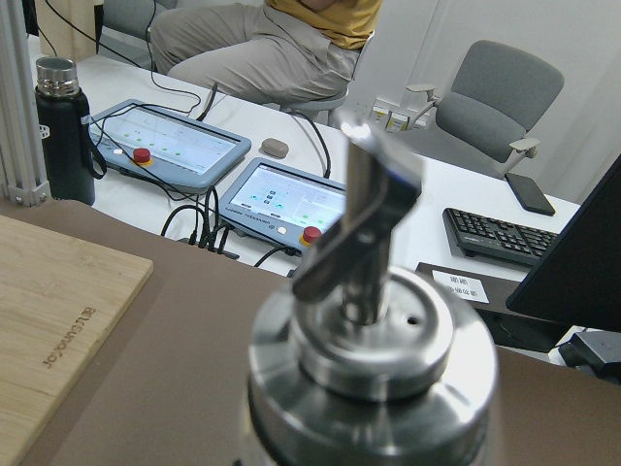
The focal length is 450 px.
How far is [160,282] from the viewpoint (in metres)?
0.496

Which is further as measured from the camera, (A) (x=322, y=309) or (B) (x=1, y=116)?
(B) (x=1, y=116)

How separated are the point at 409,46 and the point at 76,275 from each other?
2.020 m

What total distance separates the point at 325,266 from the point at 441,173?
99.3cm

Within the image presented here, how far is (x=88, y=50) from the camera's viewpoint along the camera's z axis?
1138mm

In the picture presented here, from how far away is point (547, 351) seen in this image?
0.671 metres

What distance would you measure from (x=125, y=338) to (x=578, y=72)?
2286mm

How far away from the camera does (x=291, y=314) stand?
0.180 m

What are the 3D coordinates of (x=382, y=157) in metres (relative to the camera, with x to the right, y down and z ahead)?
(0.021, -0.022, 0.134)

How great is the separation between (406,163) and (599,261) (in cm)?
45.9

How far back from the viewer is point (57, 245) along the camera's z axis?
481 mm

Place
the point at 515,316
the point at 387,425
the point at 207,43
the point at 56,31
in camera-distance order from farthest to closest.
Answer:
the point at 207,43
the point at 56,31
the point at 515,316
the point at 387,425

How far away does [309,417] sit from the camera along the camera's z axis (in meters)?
0.150

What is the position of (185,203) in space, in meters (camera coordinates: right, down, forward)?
(-0.215, -0.048, 0.766)

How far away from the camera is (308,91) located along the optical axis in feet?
4.306

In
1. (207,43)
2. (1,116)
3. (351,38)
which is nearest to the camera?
(1,116)

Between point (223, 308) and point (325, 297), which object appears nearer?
point (325, 297)

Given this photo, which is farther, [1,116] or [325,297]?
[1,116]

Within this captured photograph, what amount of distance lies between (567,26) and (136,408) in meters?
2.268

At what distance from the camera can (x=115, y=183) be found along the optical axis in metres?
0.775

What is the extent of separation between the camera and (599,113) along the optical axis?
82.02 inches

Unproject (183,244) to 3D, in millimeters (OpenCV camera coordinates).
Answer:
(-156, 15, 549)

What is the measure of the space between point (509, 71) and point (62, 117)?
1.769 meters
